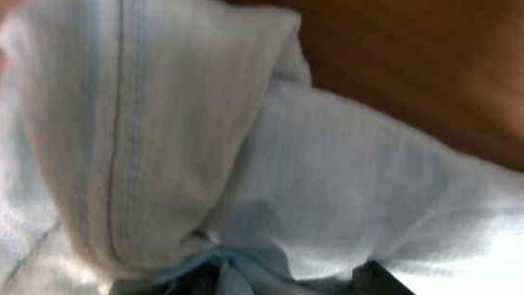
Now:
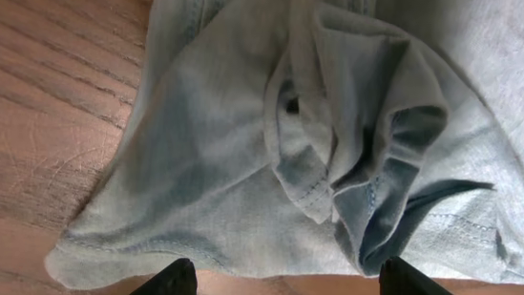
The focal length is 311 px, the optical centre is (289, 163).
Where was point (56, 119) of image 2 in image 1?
out of view
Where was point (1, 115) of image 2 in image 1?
out of view
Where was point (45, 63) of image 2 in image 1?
out of view
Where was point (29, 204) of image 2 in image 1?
out of view
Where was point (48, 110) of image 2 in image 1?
out of view
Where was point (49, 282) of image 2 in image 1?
out of view
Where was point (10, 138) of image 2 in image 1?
out of view
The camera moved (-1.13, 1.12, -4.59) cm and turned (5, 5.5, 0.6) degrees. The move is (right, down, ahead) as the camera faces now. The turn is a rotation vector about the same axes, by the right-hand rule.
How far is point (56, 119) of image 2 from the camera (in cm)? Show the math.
Match in image 1: out of view, so can't triangulate
Depth by eye ≈ 10.8 cm
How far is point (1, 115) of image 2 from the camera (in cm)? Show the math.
Match in image 1: out of view, so can't triangulate
Depth by eye ≈ 10.4 cm
